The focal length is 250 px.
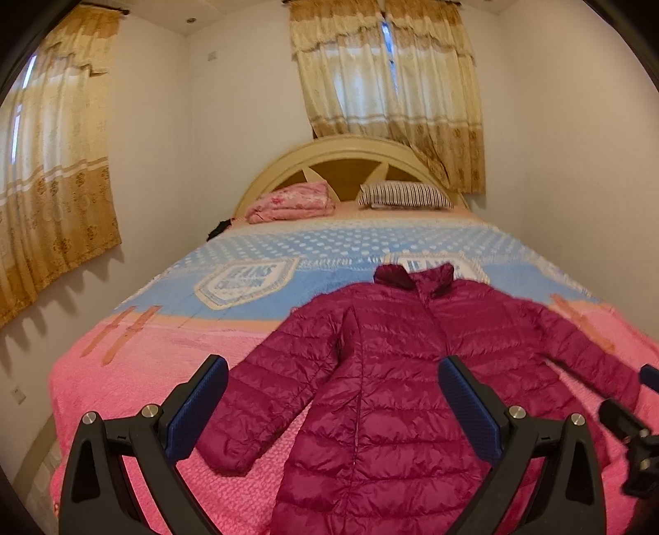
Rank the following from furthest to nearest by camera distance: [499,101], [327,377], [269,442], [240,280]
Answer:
[499,101] > [240,280] > [327,377] > [269,442]

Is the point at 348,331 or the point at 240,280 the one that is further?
the point at 240,280

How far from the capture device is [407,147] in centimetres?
168.8

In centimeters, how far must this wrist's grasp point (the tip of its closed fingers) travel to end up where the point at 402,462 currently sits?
20.4

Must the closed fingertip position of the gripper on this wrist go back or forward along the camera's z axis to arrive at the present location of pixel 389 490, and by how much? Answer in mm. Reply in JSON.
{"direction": "forward", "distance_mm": 64}

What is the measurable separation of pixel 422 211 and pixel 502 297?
1158 mm

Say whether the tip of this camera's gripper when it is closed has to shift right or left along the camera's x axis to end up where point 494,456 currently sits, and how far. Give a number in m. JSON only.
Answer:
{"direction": "right", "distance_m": 0.050}

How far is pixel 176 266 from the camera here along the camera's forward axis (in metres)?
0.951

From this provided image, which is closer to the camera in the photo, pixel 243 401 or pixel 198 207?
pixel 243 401

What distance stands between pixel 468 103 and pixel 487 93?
0.268 m

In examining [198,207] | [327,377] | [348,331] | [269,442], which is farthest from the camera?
[198,207]

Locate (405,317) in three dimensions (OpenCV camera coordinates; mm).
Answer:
(140, 67, 465)

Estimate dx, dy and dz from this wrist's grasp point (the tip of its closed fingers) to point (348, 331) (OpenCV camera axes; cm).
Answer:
(2.9, 4.7, 29.1)

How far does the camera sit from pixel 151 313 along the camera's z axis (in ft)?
1.938

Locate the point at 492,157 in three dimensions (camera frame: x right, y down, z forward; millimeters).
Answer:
(1350, -1052, 1624)

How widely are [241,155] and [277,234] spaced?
118.0 centimetres

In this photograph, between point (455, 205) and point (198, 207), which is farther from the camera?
point (198, 207)

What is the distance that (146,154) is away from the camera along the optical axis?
1399 millimetres

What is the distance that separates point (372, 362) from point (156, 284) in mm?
845

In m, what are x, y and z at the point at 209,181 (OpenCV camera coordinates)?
(-1.107, -0.916, 1.981)

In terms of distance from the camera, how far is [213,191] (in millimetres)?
2016

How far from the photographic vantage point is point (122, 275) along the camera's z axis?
51.44 inches

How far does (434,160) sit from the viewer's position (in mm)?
1713

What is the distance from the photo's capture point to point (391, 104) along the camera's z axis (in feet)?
5.093

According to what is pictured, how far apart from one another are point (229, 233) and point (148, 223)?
84.7cm

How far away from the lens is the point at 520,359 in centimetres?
32.2

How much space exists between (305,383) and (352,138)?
72.73 inches
